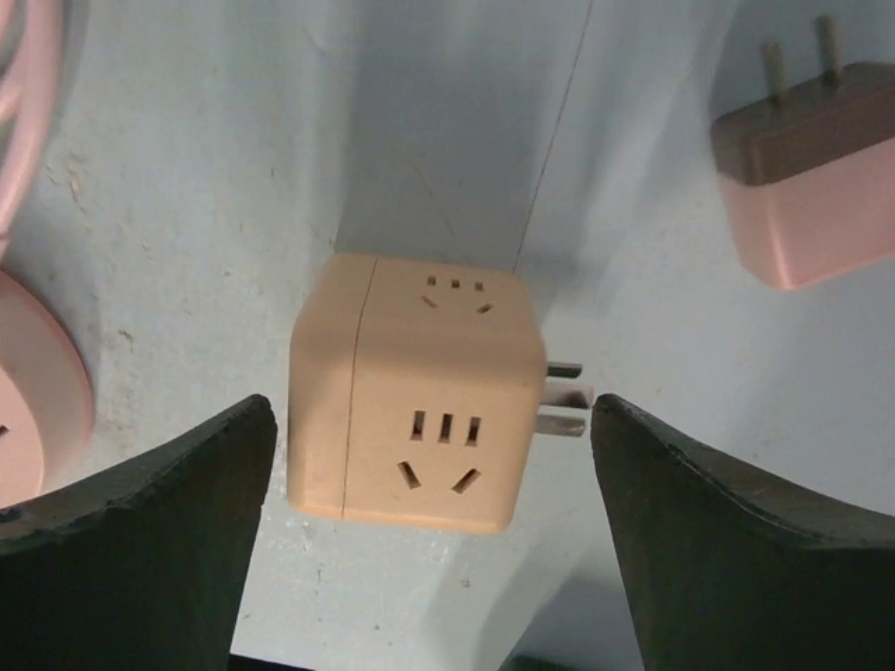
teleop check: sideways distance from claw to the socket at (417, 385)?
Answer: 0.1 inches to the left.
